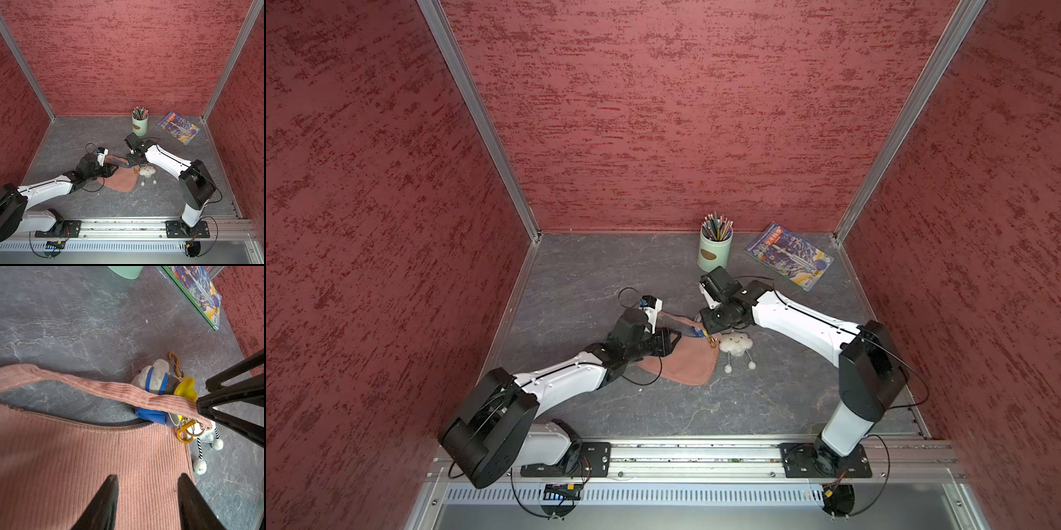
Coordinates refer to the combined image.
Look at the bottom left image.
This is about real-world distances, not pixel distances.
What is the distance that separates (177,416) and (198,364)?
22.0 cm

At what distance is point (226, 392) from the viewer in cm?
11.5

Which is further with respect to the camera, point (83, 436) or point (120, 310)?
point (120, 310)

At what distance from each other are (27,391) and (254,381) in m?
0.199

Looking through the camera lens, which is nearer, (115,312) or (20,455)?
(20,455)

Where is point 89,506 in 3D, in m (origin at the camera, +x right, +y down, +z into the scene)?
(-0.019, 0.047, 0.072)

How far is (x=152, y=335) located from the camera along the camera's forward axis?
0.279 meters

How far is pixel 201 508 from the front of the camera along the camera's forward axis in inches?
2.48

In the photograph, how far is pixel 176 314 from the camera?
0.347 meters

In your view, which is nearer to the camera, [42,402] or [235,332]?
[42,402]

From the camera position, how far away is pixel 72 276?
22.3 centimetres

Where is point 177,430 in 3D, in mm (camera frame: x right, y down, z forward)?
(68, 44, 213)

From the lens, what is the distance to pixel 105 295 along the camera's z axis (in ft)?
0.806

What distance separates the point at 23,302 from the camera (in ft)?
0.592

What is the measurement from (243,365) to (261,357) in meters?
0.015

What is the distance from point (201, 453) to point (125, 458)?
0.529 ft

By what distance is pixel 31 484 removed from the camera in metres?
0.127
